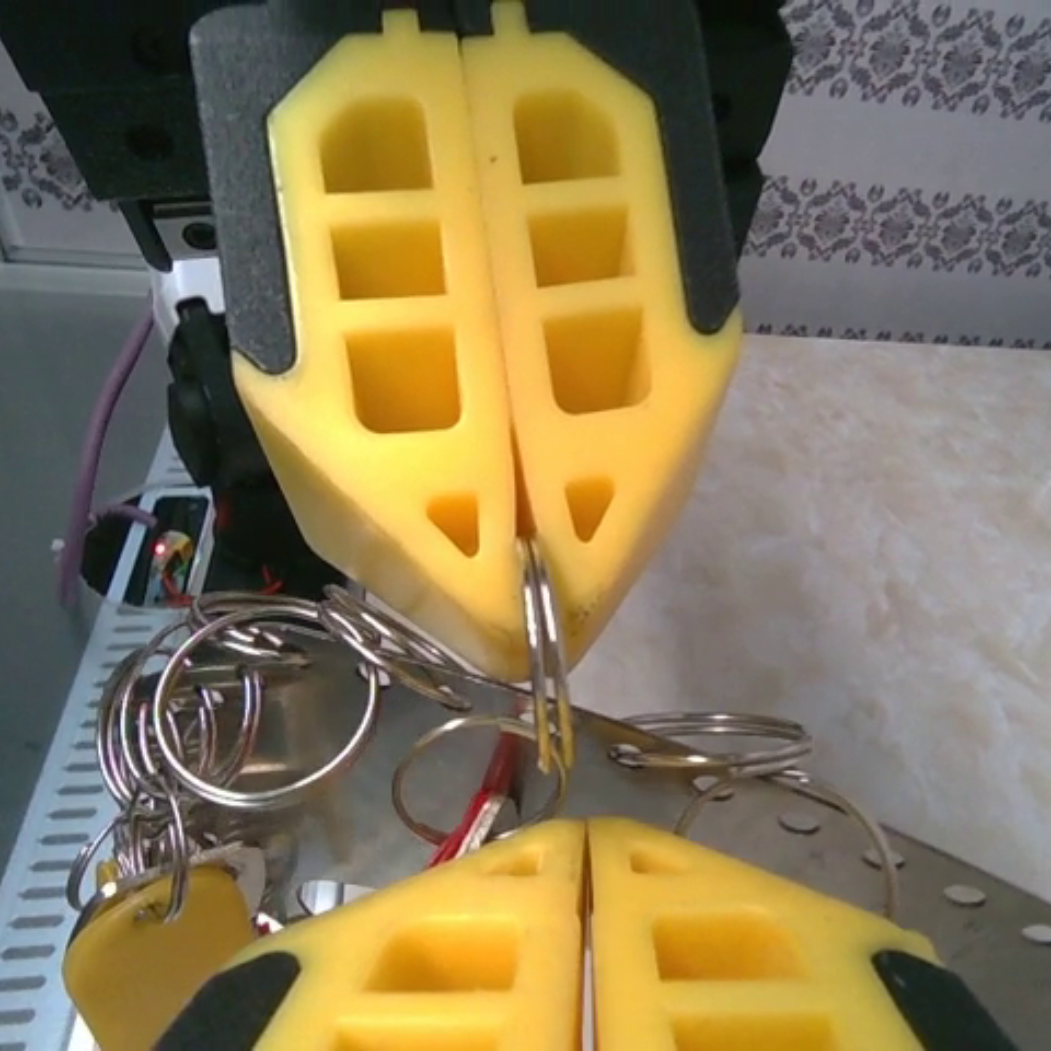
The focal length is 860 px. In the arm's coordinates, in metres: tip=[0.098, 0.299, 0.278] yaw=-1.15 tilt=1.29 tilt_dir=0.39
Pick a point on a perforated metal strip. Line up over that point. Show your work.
Perforated metal strip: pixel (12, 1001)
Where the gripper would land: below the picture
Offset right in the picture ≈ -0.172 m
Offset up in the picture ≈ 0.067 m
Picture right, in the arm's axes = (cos(yaw), sin(yaw)) = (cos(-1.15), sin(-1.15)) = (0.408, -0.913)
Picture up, in the arm's axes = (-sin(yaw), cos(yaw)) = (0.913, 0.408)
Move = offset right * picture right + offset up * picture up = -0.172 * (0.408, -0.913) + 0.067 * (0.913, 0.408) = (-0.009, 0.184) m
Target = tip + move = (0.098, 0.299) + (-0.009, 0.184) = (0.089, 0.483) m
Length of the move = sqrt((-0.009)^2 + 0.184^2) = 0.184 m
Lined up to begin with (within 0.02 m)? 0.184 >= 0.02, so no
